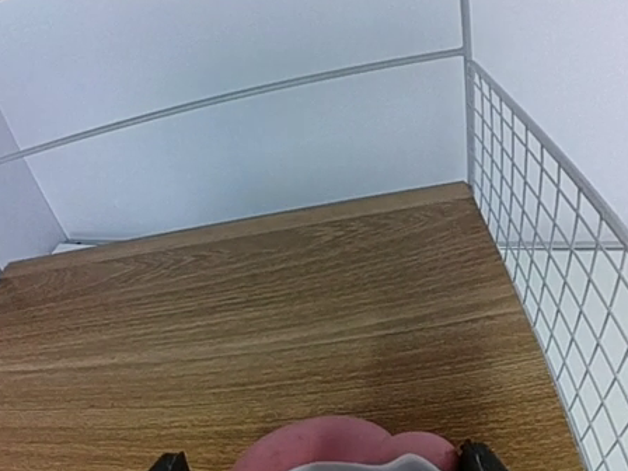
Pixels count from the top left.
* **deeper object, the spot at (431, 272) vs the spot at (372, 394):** the spot at (431, 272)
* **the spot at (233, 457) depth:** 14.7 cm
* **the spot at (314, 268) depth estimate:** 21.4 cm
